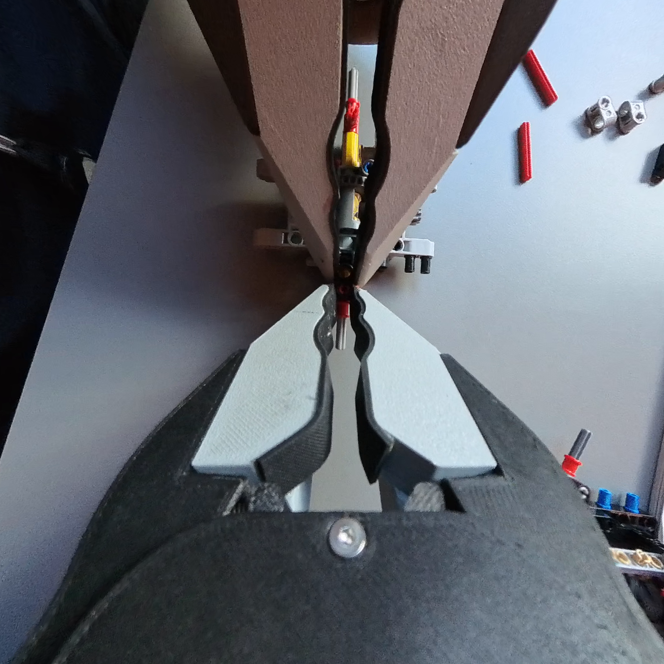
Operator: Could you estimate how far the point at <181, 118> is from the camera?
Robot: 0.163 m.
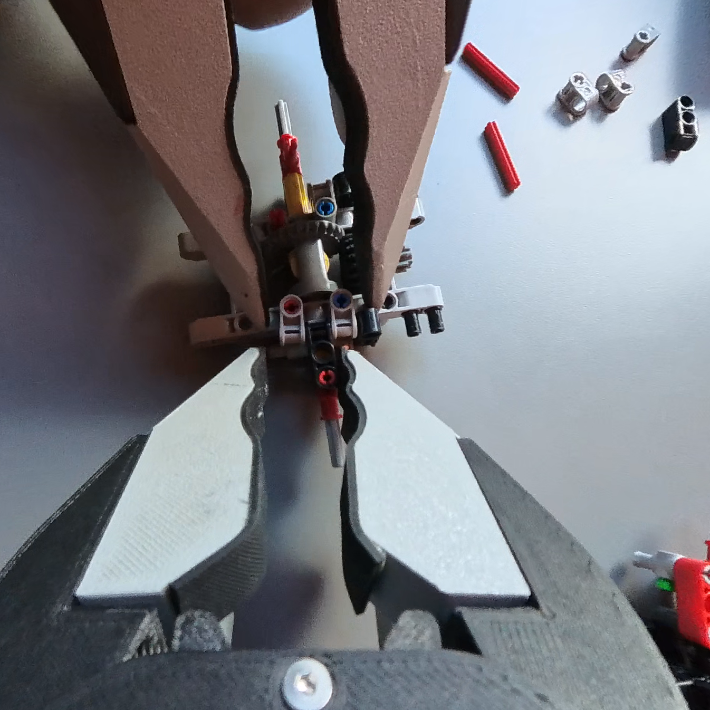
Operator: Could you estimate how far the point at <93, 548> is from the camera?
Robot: 0.062 m.
